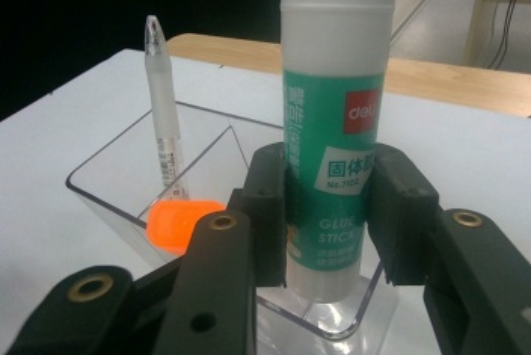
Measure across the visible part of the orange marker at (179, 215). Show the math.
Real span ≈ 1.8 cm
Endpoints: (153, 244), (196, 199)
Apparent span = √((196 - 153)² + (244 - 199)²) = 62 px
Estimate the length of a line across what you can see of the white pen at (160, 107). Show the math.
Real span ≈ 1.2 cm
Endpoints: (150, 109), (176, 106)
Apparent span = √((176 - 150)² + (109 - 106)²) = 26 px
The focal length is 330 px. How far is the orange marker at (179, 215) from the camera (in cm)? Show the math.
Depth = focal length · real span / apparent span = 330 · 1.8 / 62 = 9.6 cm
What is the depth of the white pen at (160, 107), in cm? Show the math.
Depth = focal length · real span / apparent span = 330 · 1.2 / 26 = 15.2 cm
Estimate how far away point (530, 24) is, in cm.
177.6
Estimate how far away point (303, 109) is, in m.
0.084
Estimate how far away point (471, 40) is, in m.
1.380
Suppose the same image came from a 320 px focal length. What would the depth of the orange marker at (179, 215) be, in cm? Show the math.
Depth = focal length · real span / apparent span = 320 · 1.8 / 62 = 9.3 cm
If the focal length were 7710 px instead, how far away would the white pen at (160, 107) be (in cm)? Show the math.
Depth = focal length · real span / apparent span = 7710 · 1.2 / 26 = 355.8 cm
